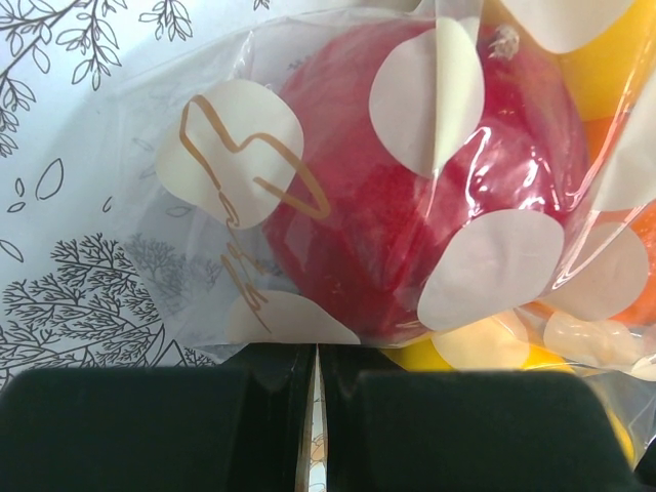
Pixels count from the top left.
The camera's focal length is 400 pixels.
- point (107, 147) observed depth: 101 millimeters.
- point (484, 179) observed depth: 75 millimeters.
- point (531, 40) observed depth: 77 millimeters.
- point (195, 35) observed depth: 101 millimeters.
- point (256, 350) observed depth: 88 millimeters.
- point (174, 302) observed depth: 128 millimeters.
